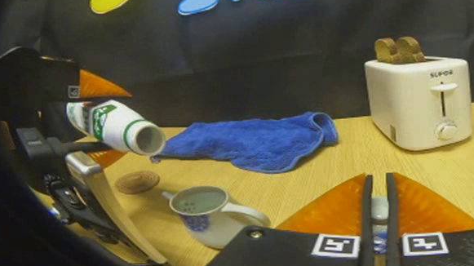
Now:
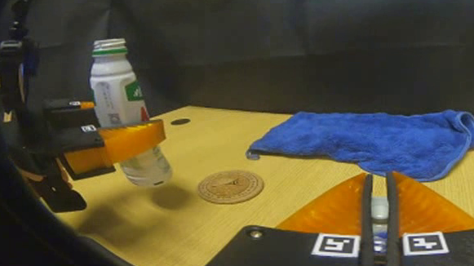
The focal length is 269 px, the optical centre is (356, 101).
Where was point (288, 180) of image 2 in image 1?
[176, 176]
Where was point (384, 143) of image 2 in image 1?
[251, 143]
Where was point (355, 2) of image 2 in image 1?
[229, 22]
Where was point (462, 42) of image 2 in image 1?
[323, 49]
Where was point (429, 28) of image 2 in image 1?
[292, 40]
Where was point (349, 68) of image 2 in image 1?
[228, 82]
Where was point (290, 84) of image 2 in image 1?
[184, 100]
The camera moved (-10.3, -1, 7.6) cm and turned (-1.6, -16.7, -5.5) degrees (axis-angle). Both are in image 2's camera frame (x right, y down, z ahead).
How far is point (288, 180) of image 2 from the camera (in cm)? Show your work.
Same point in image 1: (176, 176)
Lens distortion: too large to triangulate
Depth by eye ≈ 33.3 cm
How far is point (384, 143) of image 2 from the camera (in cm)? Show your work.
Same point in image 1: (251, 143)
Lens distortion: too large to triangulate
Depth by eye ≈ 40.3 cm
